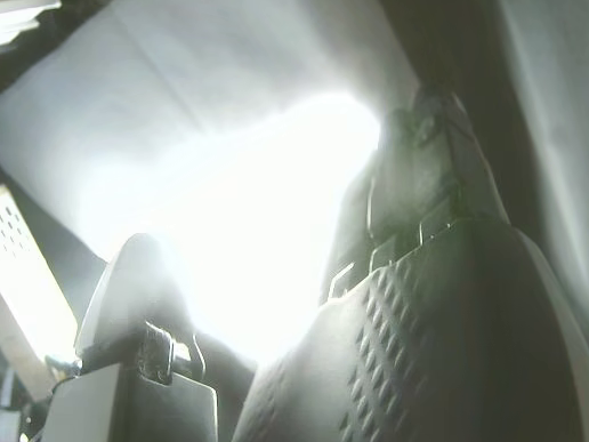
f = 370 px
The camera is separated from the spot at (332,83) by 33cm.
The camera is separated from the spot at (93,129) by 44cm.
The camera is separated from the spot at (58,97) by 43cm.
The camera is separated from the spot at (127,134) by 42cm.
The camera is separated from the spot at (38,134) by 47cm.
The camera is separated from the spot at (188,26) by 34cm.
